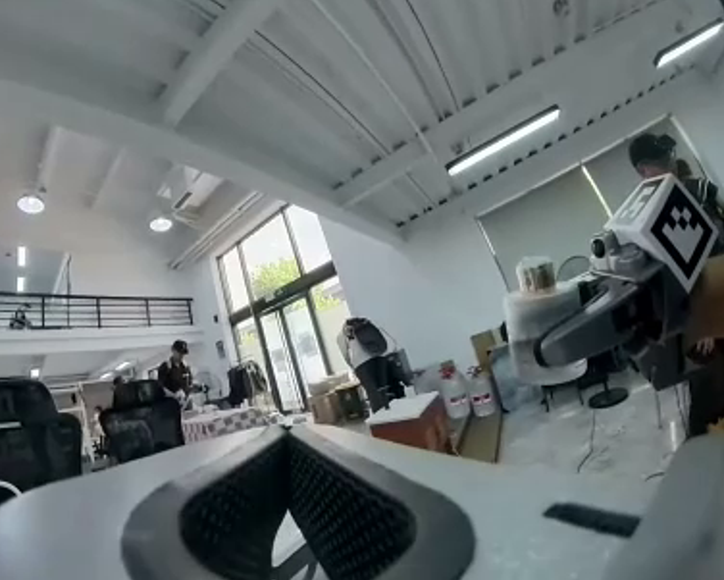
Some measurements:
Question: between the spot at pixel (x=168, y=26) and the spot at pixel (x=345, y=236) which is further from camera
Answer: The spot at pixel (x=345, y=236).

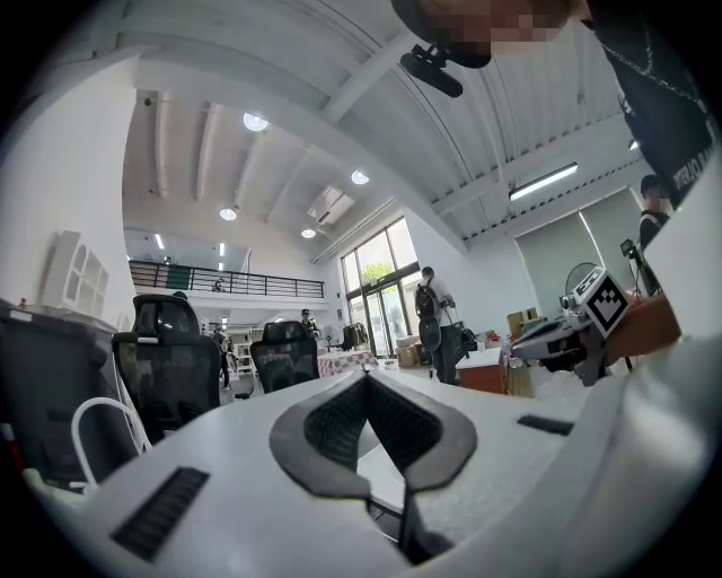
Question: between the spot at pixel (x=404, y=324) and the spot at pixel (x=429, y=195) which is further from camera
Answer: The spot at pixel (x=404, y=324).

